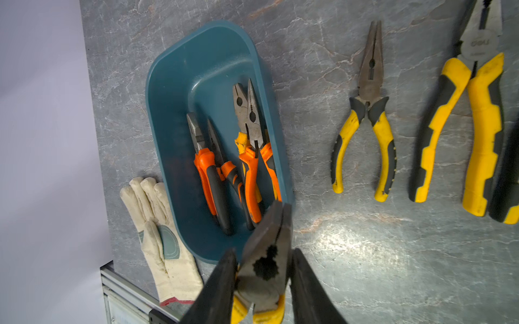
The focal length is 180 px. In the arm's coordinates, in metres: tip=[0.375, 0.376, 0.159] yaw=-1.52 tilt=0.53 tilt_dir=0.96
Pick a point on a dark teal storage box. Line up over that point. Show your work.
Dark teal storage box: at (193, 74)
Where the gripper would land: (261, 261)
Error right in the image ~ -0.162 m
Error up in the image ~ 0.131 m
Image right, in the arm's axes = (cos(yaw), sin(yaw)) = (cos(-1.52), sin(-1.52)) = (0.051, -0.999)
Image up, in the arm's axes = (-sin(yaw), cos(yaw)) = (0.999, 0.051)
Move = error right * image right + error up * image up = -0.162 * (0.051, -0.999) + 0.131 * (0.999, 0.051) = (0.123, 0.169) m
Target = tip + move = (0.375, 0.376) + (0.123, 0.169) = (0.498, 0.545) m
Length of the move = sqrt(0.123**2 + 0.169**2) = 0.209 m
Lined up before moving (within 0.02 m)? 0.209 >= 0.02, so no
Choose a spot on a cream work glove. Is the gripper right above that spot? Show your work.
Cream work glove: at (170, 260)
Where the gripper would land: (261, 261)
Error right in the image ~ -0.261 m
Error up in the image ~ -0.177 m
Image right, in the arm's axes = (cos(yaw), sin(yaw)) = (cos(-1.52), sin(-1.52)) = (0.051, -0.999)
Image up, in the arm's axes = (-sin(yaw), cos(yaw)) = (0.999, 0.051)
Move = error right * image right + error up * image up = -0.261 * (0.051, -0.999) + (-0.177) * (0.999, 0.051) = (-0.190, 0.252) m
Target = tip + move = (0.375, 0.376) + (-0.190, 0.252) = (0.185, 0.628) m
Length of the move = sqrt((-0.190)**2 + 0.252**2) = 0.316 m
Lined up (within 0.02 m)? 0.316 >= 0.02, so no
